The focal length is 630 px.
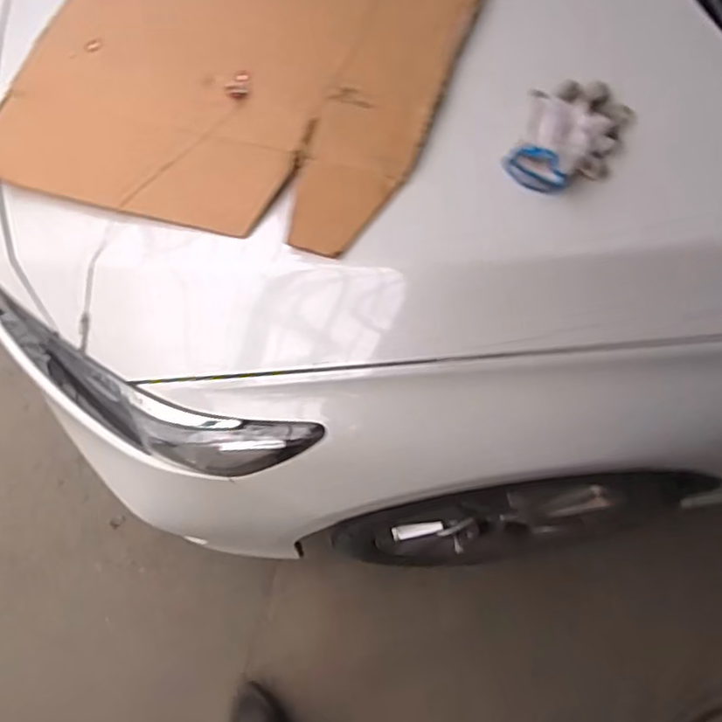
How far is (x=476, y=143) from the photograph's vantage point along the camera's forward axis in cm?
110.4

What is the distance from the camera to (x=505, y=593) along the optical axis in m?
1.480

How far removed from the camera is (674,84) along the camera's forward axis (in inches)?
36.48

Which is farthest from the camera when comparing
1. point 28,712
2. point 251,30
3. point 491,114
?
point 28,712

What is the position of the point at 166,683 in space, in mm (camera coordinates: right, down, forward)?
(-407, 674, 1317)

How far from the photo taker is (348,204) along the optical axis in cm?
79.1

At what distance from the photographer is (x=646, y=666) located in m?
1.371

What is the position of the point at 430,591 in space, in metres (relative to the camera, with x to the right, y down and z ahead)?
(0.162, 0.537, 1.468)

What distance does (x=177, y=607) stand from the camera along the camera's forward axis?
1377 mm

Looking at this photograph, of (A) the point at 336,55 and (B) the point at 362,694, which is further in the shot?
(B) the point at 362,694

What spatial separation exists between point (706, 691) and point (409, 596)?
640mm

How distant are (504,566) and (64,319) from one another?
1127 mm

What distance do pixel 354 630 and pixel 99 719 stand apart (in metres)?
0.550

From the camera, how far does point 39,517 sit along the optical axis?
147.7 centimetres

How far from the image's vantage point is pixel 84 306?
32.96 inches

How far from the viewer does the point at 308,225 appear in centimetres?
78.3

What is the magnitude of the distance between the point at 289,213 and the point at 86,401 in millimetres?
437

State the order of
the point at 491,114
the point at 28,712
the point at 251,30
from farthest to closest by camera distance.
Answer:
the point at 28,712 > the point at 491,114 > the point at 251,30

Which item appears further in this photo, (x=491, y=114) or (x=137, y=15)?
(x=491, y=114)

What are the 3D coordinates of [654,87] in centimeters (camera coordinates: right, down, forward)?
(44.3, -41.3, 95.2)

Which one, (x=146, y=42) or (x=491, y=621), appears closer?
(x=146, y=42)

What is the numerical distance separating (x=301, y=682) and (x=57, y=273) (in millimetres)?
970

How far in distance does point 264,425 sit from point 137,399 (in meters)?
0.188
